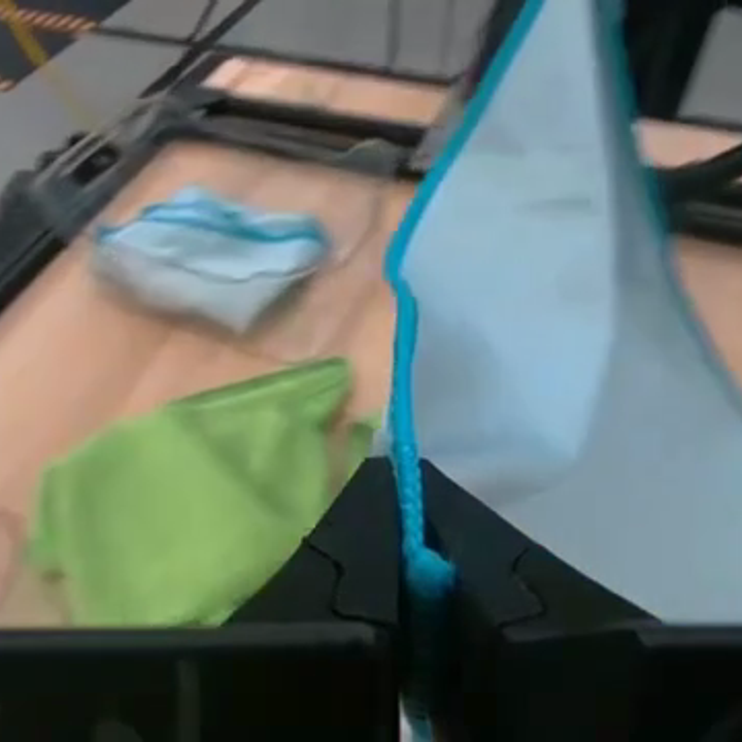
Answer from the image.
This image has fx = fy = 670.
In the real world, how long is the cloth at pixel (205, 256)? Around 0.179 meters.
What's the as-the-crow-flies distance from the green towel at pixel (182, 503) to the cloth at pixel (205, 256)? Around 0.238 meters.
